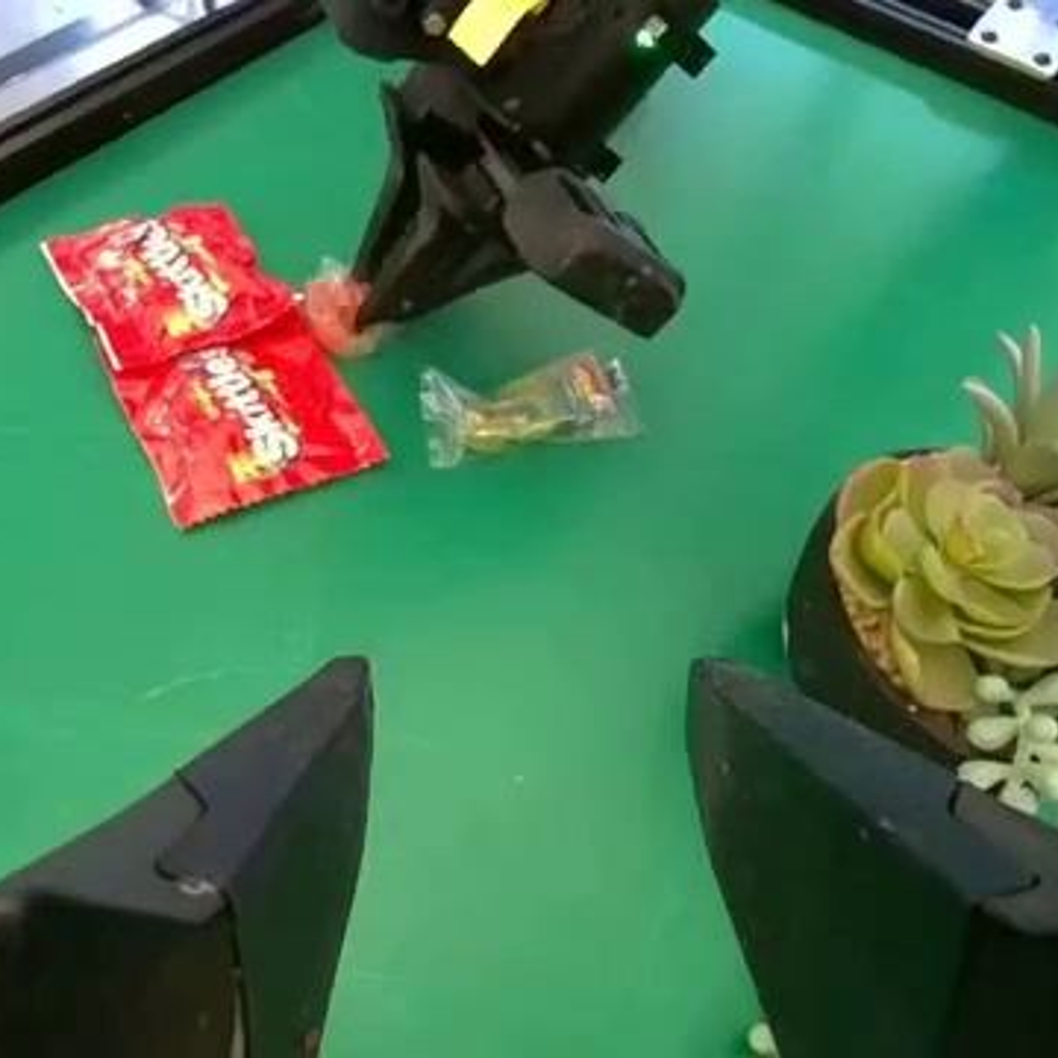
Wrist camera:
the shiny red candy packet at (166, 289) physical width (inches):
2.7
